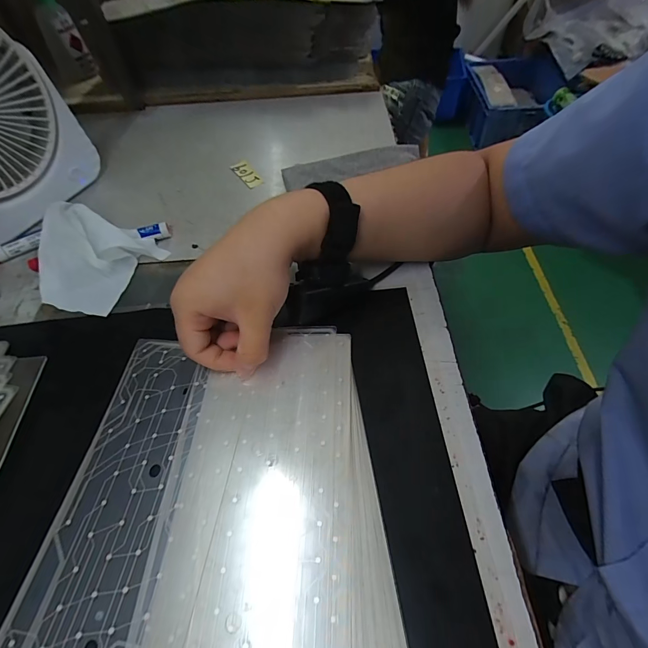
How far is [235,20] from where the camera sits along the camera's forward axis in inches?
21.34

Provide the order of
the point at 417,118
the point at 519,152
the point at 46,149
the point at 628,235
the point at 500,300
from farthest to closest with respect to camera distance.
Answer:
1. the point at 500,300
2. the point at 417,118
3. the point at 46,149
4. the point at 519,152
5. the point at 628,235

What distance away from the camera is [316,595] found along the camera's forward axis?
20.1 cm

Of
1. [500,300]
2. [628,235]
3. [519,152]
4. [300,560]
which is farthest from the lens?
[500,300]

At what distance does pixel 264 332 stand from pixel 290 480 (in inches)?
4.00

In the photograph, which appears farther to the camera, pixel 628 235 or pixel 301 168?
pixel 301 168

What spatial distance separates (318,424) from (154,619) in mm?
142

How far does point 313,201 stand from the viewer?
26.4 cm

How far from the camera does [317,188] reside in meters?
0.27

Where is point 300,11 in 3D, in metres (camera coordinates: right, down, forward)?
(-0.035, -0.462, 0.531)

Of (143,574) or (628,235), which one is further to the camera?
(628,235)

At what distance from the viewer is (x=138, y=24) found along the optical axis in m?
0.56

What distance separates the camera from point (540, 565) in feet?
1.16

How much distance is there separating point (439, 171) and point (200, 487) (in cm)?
31.8

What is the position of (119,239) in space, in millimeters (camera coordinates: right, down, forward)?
(-197, -82, 347)

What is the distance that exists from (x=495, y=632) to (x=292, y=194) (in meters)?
0.30

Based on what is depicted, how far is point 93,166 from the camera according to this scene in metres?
0.45

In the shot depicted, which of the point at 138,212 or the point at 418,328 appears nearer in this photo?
the point at 418,328

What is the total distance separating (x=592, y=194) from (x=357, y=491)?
255 mm

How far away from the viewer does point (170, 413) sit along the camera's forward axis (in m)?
0.27

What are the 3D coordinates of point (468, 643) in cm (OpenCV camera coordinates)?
(7.8, 17.2, 19.3)

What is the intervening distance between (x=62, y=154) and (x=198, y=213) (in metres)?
0.17

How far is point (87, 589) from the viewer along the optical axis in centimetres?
21.5
